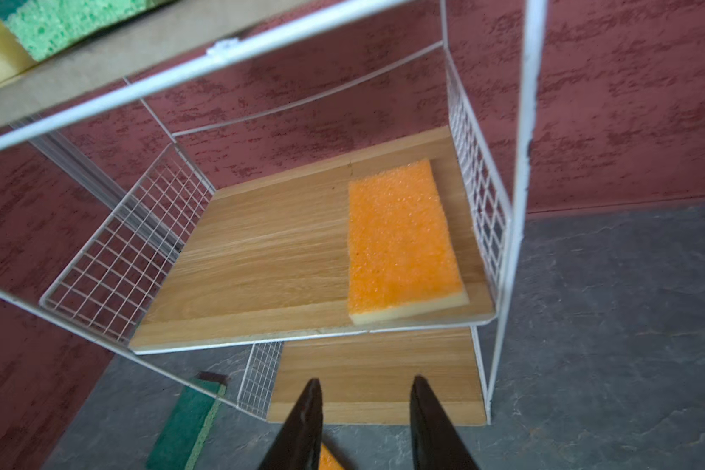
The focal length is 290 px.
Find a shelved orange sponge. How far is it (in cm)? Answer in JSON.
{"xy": [404, 272], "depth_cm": 17.7}
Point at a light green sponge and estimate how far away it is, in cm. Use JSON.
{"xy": [50, 15], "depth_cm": 10.8}
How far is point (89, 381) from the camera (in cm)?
60.0
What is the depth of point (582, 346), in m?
0.354
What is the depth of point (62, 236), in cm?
57.7
